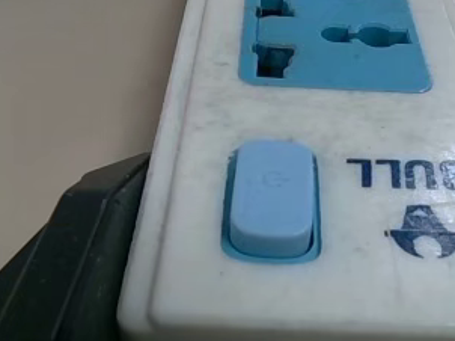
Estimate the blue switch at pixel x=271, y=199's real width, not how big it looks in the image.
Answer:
1.1 centimeters
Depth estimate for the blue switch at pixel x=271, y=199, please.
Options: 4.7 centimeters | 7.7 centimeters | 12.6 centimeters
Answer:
7.7 centimeters
